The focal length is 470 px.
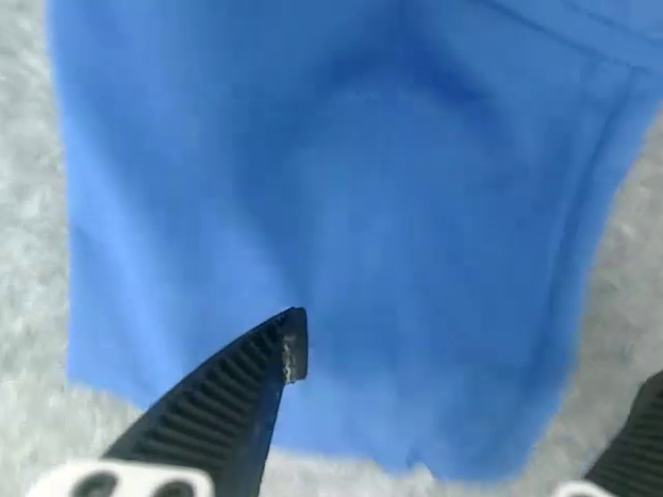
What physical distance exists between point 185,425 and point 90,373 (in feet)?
0.37

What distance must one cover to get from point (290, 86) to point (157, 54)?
0.04 meters

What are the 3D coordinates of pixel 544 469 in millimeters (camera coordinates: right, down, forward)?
(74, 80, 170)

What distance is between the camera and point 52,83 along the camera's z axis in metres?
0.14

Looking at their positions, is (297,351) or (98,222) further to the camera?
(98,222)

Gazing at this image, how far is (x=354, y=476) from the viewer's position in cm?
18.1

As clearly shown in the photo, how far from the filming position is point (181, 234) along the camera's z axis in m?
0.15

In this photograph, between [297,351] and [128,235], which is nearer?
[297,351]

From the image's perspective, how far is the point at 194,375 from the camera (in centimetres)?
10.0

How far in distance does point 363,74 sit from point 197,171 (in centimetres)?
5.9

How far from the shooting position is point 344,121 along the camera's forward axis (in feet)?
0.45

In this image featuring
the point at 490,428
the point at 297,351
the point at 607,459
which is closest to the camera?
the point at 607,459

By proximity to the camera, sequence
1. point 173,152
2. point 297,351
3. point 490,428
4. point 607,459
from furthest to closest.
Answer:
point 490,428 > point 173,152 > point 297,351 > point 607,459

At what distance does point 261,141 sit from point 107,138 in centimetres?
4.9

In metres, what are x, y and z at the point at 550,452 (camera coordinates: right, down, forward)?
(0.075, 0.073, 0.168)

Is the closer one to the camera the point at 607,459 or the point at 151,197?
the point at 607,459

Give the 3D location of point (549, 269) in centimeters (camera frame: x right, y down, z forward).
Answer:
(6.4, 0.6, 14.5)

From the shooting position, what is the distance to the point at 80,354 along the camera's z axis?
174mm

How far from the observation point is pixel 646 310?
147mm

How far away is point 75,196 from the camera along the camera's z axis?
153 mm

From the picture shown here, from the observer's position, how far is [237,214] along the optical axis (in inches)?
5.88

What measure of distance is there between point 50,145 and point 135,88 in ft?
0.12

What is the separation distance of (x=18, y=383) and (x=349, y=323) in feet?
0.44
